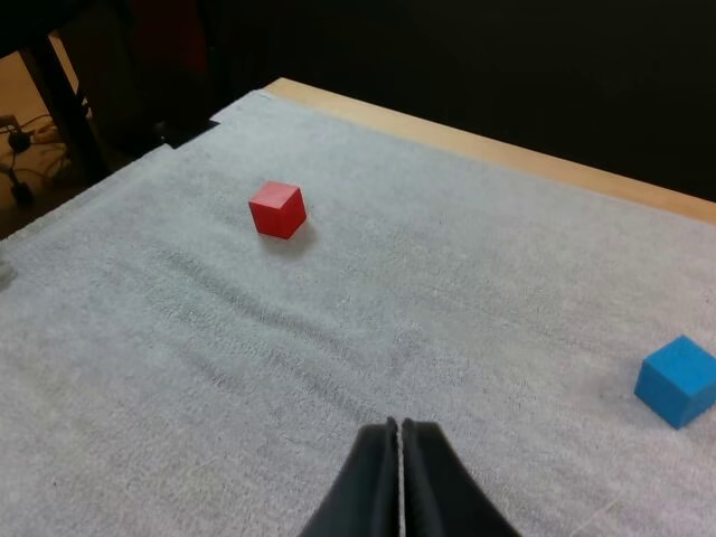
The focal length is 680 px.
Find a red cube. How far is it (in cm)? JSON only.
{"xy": [279, 209], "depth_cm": 65.8}
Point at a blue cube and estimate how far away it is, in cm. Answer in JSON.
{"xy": [678, 382], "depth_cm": 45.8}
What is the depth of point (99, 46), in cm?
201.9
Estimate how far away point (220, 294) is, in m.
0.633
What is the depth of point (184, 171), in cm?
79.6
